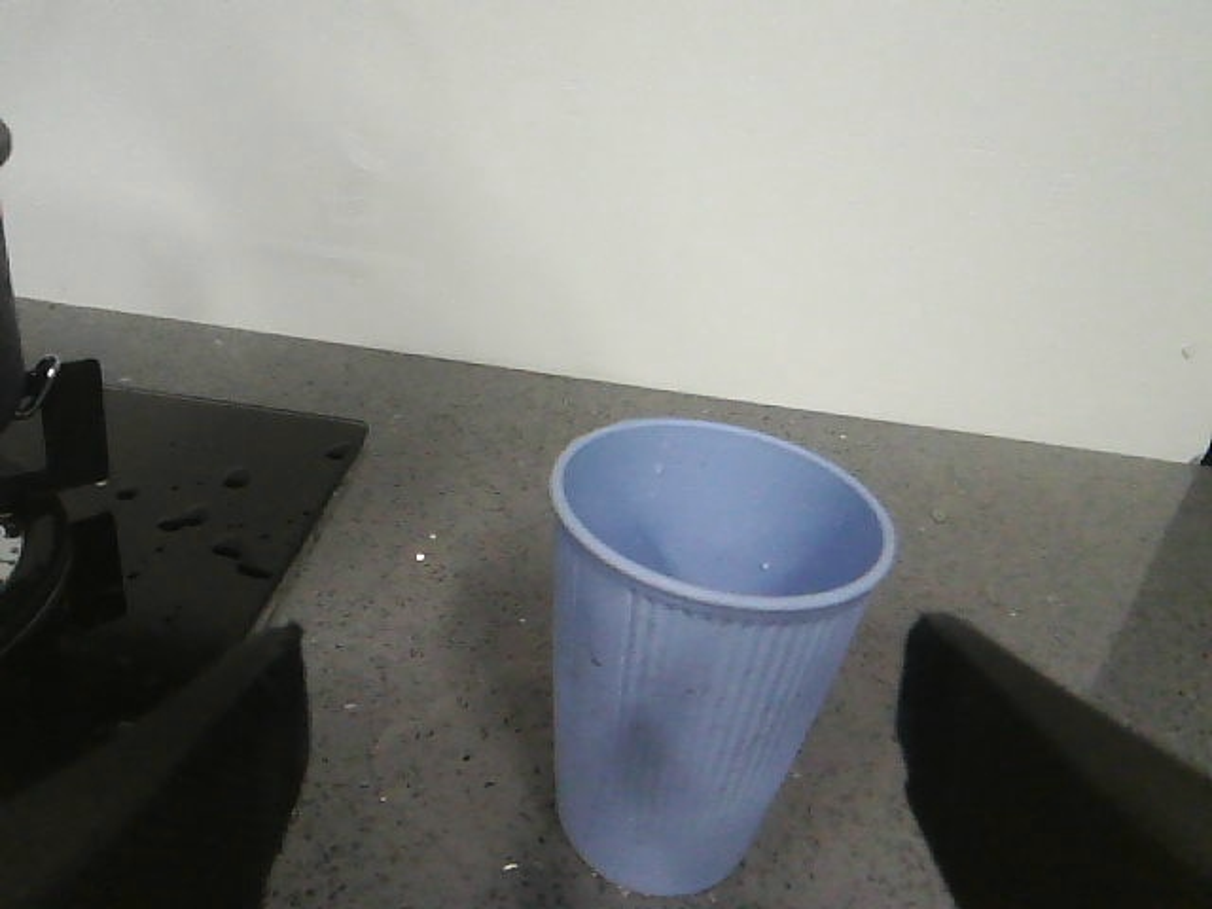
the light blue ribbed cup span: 11.9 cm.
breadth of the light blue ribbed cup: 6.8 cm.
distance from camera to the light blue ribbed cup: 26.6 cm.
